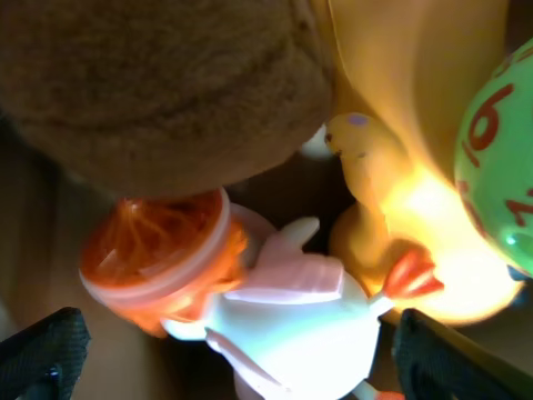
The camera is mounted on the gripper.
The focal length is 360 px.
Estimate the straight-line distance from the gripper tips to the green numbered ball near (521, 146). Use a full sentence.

Measured from the fingertips, the green numbered ball near (521, 146) is 7.5 cm away.

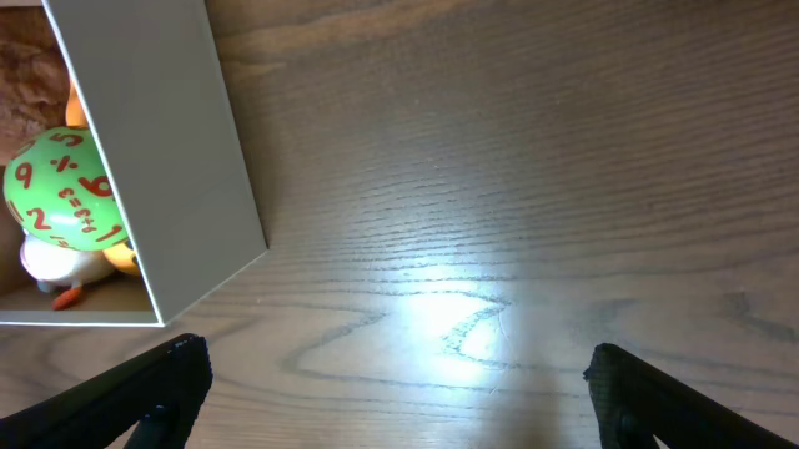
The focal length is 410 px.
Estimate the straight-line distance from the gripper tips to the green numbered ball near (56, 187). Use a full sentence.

Measured from the fingertips, the green numbered ball near (56, 187) is 20.4 cm away.

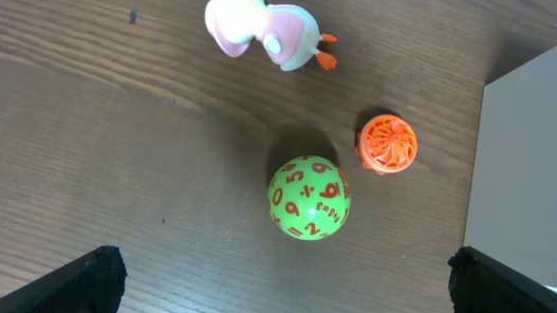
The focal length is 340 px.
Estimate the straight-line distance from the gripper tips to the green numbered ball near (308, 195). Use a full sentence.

Measured from the fingertips, the green numbered ball near (308, 195) is 15.1 cm away.

